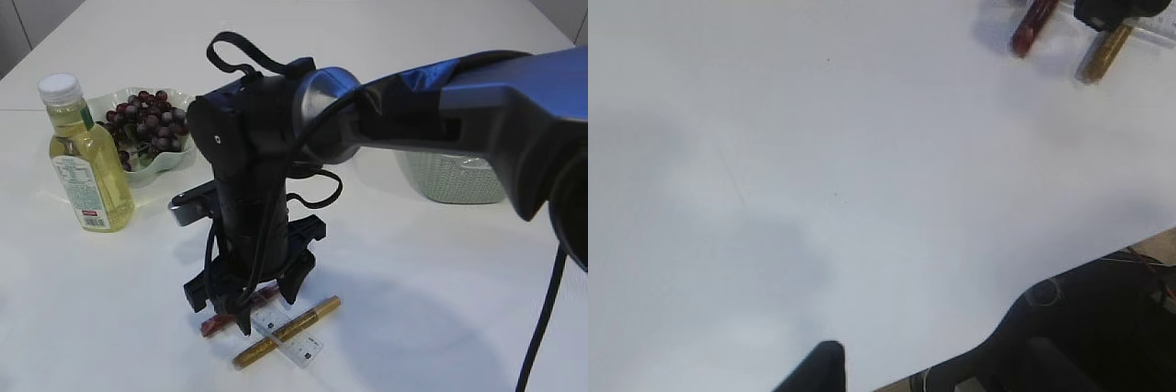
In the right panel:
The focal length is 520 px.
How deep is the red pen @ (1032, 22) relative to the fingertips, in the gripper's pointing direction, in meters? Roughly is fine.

0.28 meters

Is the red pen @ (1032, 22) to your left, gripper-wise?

no

